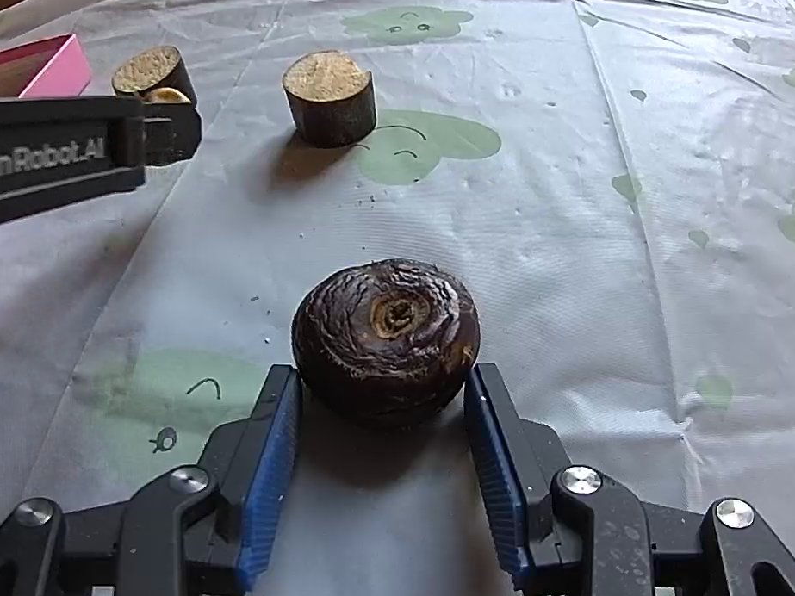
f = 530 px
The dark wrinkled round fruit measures 0.043 m across.
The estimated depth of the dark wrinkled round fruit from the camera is 0.113 m.
